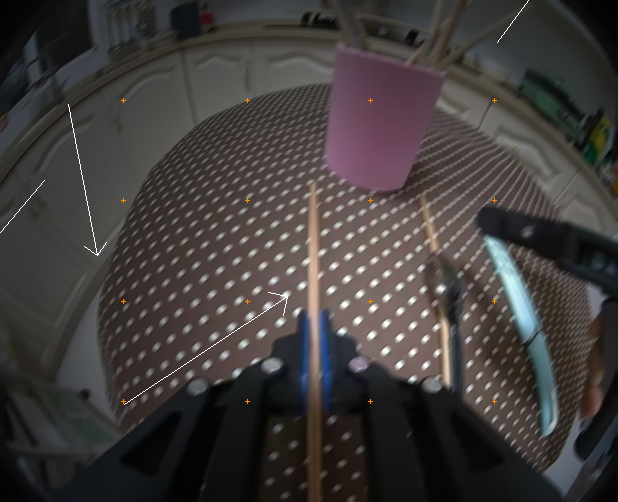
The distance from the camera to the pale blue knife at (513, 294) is 0.135 metres.
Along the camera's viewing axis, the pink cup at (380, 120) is 0.127 metres out.
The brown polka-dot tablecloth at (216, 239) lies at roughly 0.155 metres from the camera.
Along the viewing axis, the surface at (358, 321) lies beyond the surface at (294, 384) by 0.060 metres.
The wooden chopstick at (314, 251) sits 0.151 metres from the camera.
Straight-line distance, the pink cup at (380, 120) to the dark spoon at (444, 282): 0.110 metres.
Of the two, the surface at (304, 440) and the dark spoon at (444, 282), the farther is the dark spoon at (444, 282).
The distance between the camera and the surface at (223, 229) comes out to 0.160 metres.
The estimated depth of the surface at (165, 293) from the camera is 0.132 metres.
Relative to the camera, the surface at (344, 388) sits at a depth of 0.069 metres.
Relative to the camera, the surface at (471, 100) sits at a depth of 0.449 metres.
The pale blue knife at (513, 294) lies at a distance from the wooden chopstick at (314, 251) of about 0.162 metres.
